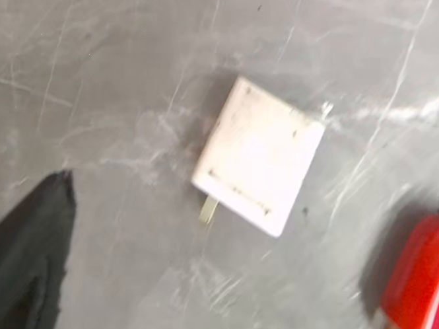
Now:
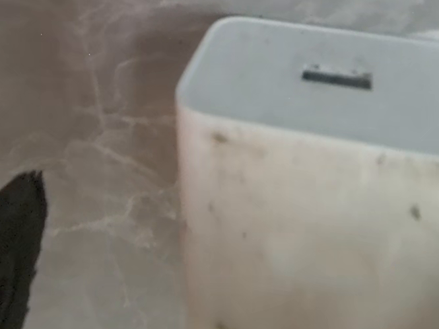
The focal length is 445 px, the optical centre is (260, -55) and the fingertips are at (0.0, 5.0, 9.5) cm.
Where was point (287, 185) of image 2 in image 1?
[261, 113]
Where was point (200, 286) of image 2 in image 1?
[213, 149]
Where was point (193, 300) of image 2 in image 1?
[205, 158]
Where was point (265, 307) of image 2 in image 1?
[232, 164]
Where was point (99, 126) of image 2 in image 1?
[167, 108]
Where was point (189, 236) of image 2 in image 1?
[219, 128]
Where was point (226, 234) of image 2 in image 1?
[234, 127]
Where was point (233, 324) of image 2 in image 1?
[216, 171]
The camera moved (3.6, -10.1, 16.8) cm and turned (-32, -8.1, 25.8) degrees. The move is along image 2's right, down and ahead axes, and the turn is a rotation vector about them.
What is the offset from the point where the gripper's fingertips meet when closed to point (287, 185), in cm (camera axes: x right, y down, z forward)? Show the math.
In image 1: (261, 113)
Lens distortion: small
Without the rotation = (261, 113) rotated by (32, 8.1, -25.8) degrees = (339, -167)
Disparity in y = -167 - 185 = -352 px
Pixels from centre = -167 - (-55) = -112 px
Depth = (focal length × move down - pixels from centre × move ahead) / disparity = (445 × (-10.1) - (-112) × 16.8) / (-352) = (-4494.5 - (-1881.6)) / (-352) = -2612.9 / (-352) = 7.4 cm
Right of the camera ≈ 0.4 cm
Down from the camera ≈ 3.8 cm
Offset = (right, down, depth) - fingertips = (0.4, 3.8, 7.4) - (0.0, 5.0, 9.5) = (0.4, -1.2, -2.1) cm
Is that point where the fingertips would close? no
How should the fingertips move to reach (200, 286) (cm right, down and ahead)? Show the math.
In image 1: (213, 149)
Lens distortion: small
Without the rotation = (213, 149) rotated by (32, 8.1, -25.8) degrees = (309, -119)
Disparity in y = -119 - 286 = -405 px
Pixels from centre = -119 - (-55) = -64 px
Depth = (focal length × move down - pixels from centre × move ahead) / disparity = (445 × (-10.1) - (-64) × 16.8) / (-405) = (-4494.5 - (-1075.2)) / (-405) = -3419.3 / (-405) = 8.4 cm
Right of the camera ≈ -1.1 cm
Down from the camera ≈ 6.1 cm
Offset = (right, down, depth) - fingertips = (-1.1, 6.1, 8.4) - (0.0, 5.0, 9.5) = (-1.1, 1.1, -1.1) cm
Is that point where the fingertips would close? yes
